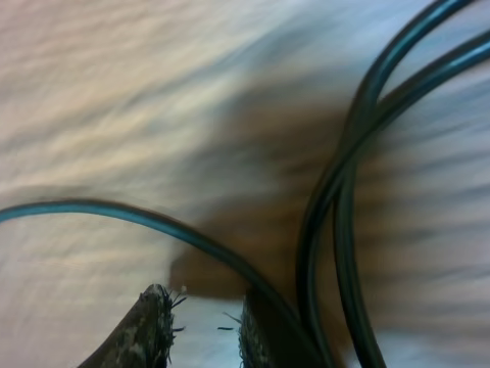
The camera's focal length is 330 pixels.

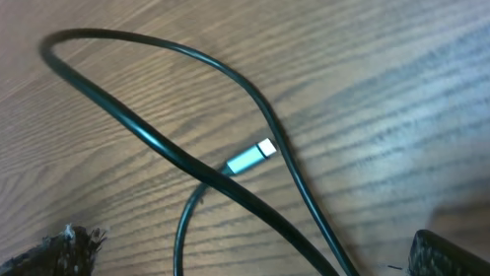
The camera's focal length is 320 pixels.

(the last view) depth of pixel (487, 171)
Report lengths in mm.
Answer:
118 millimeters
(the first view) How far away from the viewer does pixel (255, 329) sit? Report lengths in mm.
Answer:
75 millimeters
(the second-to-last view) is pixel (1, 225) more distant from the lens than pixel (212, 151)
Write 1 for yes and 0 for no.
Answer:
1
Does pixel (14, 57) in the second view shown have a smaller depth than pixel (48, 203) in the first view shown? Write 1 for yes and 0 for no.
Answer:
0
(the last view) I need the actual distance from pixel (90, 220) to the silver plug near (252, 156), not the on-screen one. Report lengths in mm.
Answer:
161 millimeters
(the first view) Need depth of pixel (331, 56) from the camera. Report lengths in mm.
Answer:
83 millimeters
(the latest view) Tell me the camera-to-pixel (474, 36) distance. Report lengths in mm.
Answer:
124 millimeters
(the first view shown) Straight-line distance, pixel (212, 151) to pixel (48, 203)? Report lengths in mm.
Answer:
64 millimeters
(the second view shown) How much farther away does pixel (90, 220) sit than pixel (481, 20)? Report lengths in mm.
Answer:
133 millimeters
